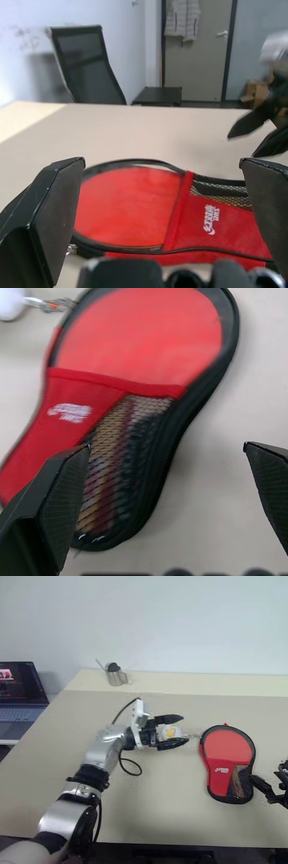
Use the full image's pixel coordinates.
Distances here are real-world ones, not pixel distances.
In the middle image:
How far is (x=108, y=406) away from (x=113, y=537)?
0.297 feet

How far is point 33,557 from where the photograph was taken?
0.199 ft

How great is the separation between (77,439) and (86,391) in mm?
41

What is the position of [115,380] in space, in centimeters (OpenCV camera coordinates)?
(-2.2, -4.0, 18.2)

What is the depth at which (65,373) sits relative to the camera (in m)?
0.200

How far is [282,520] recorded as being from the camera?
76 mm

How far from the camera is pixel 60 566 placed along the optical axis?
6.8 cm

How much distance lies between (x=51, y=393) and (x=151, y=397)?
88mm

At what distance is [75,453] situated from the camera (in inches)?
3.44

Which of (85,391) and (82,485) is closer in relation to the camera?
(82,485)

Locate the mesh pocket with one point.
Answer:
(125, 462)

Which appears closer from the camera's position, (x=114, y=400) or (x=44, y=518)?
(x=44, y=518)

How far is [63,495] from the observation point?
0.072 m

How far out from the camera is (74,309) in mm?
247

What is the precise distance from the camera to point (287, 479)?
0.239ft

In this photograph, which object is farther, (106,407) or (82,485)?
(106,407)

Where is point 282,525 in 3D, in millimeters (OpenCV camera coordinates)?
(45, 30, 76)

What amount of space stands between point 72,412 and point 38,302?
195 mm
